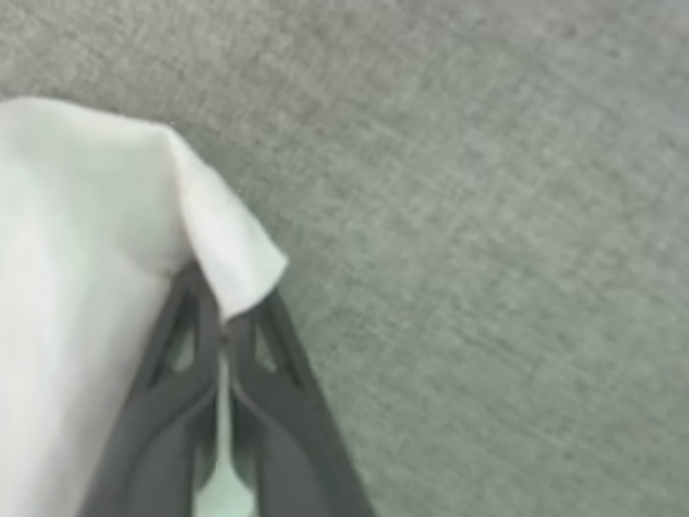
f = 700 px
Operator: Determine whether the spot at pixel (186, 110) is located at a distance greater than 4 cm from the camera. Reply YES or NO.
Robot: YES
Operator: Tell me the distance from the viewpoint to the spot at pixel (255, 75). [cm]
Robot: Estimated at 9.1 cm.
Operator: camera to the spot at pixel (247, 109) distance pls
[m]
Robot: It's about 0.092 m away.
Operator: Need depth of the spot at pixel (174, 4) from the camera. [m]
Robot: Depth: 0.086 m.
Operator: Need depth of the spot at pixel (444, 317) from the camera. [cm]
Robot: 10.8 cm from the camera.
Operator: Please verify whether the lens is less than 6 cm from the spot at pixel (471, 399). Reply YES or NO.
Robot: NO
